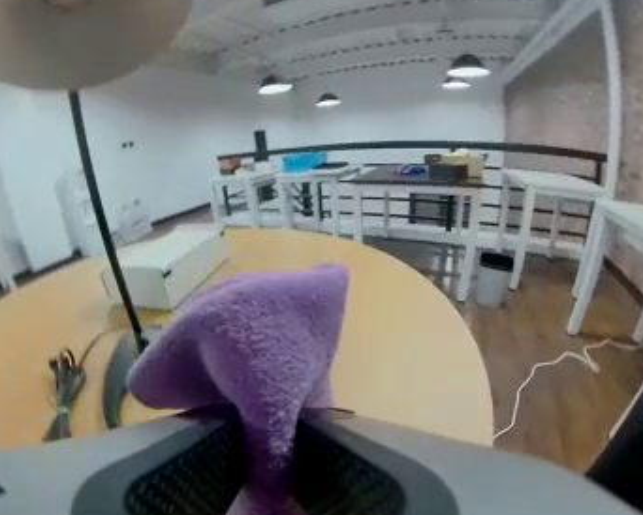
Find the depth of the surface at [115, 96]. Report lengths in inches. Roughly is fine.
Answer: 114 in
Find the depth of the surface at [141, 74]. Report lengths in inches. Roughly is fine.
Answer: 125 in
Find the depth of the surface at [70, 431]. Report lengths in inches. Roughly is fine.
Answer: 7 in
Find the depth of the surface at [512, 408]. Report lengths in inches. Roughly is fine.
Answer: 39 in
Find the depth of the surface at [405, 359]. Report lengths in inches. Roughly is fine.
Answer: 13 in
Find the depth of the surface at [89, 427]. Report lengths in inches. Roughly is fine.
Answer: 8 in
